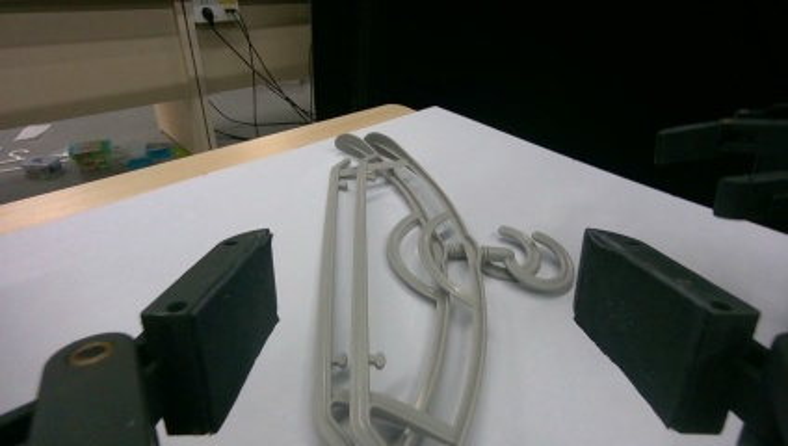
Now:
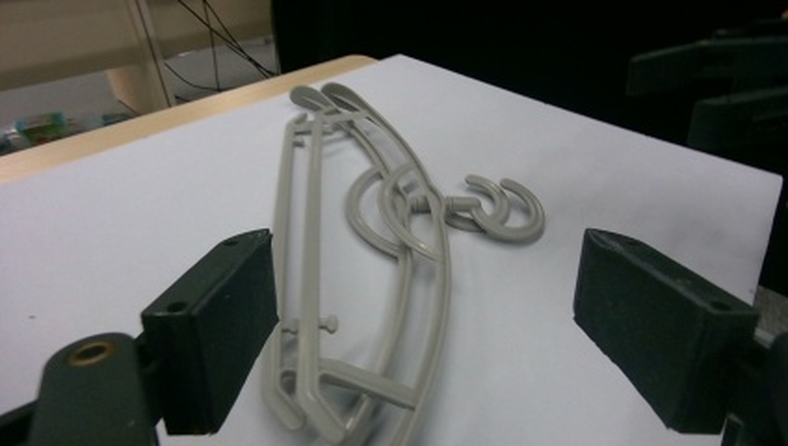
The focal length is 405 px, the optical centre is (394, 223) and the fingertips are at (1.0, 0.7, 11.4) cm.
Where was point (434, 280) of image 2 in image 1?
[470, 325]
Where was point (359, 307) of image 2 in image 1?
[399, 346]
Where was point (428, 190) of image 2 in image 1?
[464, 239]
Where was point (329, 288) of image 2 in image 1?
[375, 327]
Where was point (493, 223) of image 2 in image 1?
[525, 274]
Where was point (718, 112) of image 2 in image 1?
[740, 189]
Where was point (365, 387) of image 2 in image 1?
[410, 422]
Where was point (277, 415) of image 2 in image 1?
[328, 442]
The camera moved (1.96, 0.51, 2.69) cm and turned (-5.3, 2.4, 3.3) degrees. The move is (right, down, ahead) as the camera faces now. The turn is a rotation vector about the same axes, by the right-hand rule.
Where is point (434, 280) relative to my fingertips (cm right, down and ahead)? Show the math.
Same point in image 1: (470, 325)
Lens distortion: small
With the camera's turn undone = (470, 325) rotated by (5.3, -2.4, -3.3) degrees = (456, 281)
Parallax in x = 456 − 434 = 22 px
Pixels from centre = 456 − 394 = 62 px
Depth = (focal length × move right − pixels from centre × move ahead) / parallax = (405 × 1.96 − 62 × 2.69) / 22 = (793.8 − 166.78) / 22 = 627.02 / 22 = 28.5 cm
Right of the camera = (x − centre x) × depth / focal length = (434 − 394) × 28.5 / 405 = 2.8 cm
Down from the camera = (y − centre y) × depth / focal length = (280 − 223) × 28.5 / 405 = 4.0 cm
From the fingertips = (right, down, depth) − fingertips = (2.8, 4.0, 28.5) − (1.0, 0.7, 11.4) = (1.8, 3.3, 17.1) cm
Between the fingers? no
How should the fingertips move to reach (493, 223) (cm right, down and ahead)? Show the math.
Same point in image 1: (525, 274)
Lens distortion: small, but the shift is too small to rely on once the turn is undone
Depth by eye ≈ 31.9 cm
Right of the camera = (x − centre x) × depth / focal length = (493 − 394) × 31.9 / 405 = 7.8 cm
Down from the camera = (y − centre y) × depth / focal length = (223 − 223) × 31.9 / 405 = 0.0 cm
From the fingertips = (right, down, depth) − fingertips = (7.8, 0.0, 31.9) − (1.0, 0.7, 11.4) = (6.8, -0.7, 20.5) cm
Between the fingers? no
